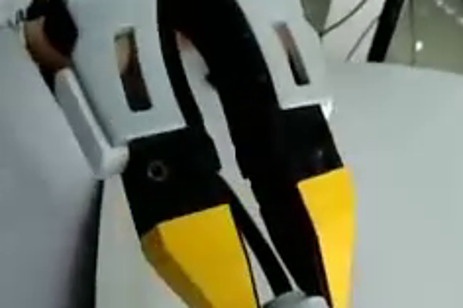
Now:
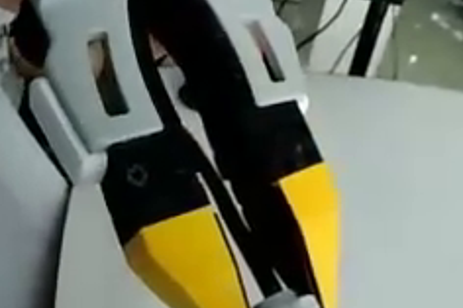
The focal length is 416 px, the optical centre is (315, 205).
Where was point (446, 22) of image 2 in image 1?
[451, 8]
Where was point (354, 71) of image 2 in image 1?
[372, 58]
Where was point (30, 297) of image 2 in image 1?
[66, 282]
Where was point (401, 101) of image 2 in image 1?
[418, 88]
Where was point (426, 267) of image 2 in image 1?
[451, 249]
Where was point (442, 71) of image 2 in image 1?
[449, 57]
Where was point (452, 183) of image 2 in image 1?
out of view
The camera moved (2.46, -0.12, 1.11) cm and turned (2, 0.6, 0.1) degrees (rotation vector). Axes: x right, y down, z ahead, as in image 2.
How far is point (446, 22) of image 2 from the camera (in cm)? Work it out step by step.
In image 1: (451, 8)
Lens distortion: too large to triangulate
Depth by eye ≈ 349.2 cm
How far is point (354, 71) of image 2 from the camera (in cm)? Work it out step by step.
In image 1: (372, 58)
Lens distortion: too large to triangulate
Depth by eye ≈ 73.8 cm
